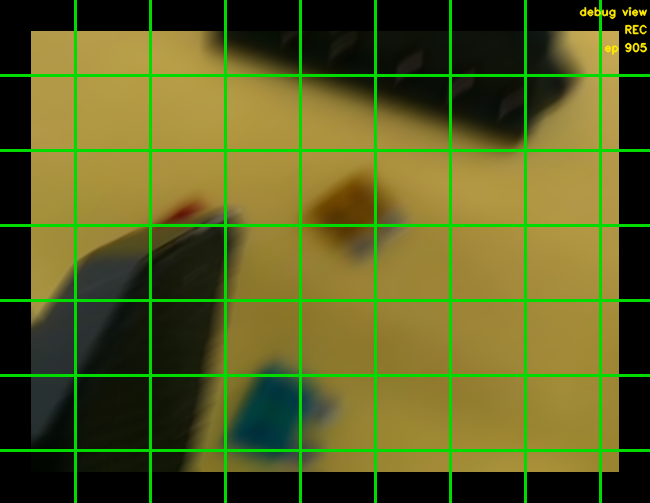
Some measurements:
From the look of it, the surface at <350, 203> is 175mm from the camera.
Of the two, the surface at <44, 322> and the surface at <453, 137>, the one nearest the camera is the surface at <44, 322>.
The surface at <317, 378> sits 147mm from the camera.
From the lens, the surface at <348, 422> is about 143mm away.
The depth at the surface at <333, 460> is 139mm.
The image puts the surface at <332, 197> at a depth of 176mm.
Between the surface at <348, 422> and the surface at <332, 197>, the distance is 57mm.
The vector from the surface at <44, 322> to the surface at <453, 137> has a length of 138mm.
